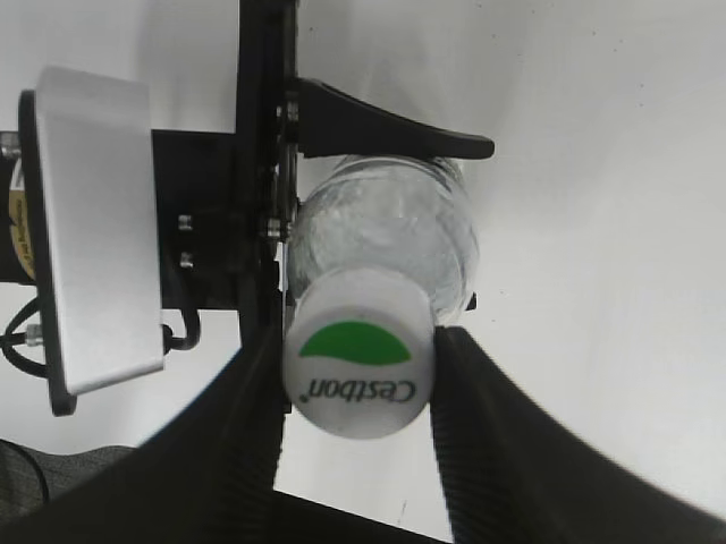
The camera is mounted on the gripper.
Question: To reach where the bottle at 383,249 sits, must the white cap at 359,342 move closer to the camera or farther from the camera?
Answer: Farther

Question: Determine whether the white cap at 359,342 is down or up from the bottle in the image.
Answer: Down

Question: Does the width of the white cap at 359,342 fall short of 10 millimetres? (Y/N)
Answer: N

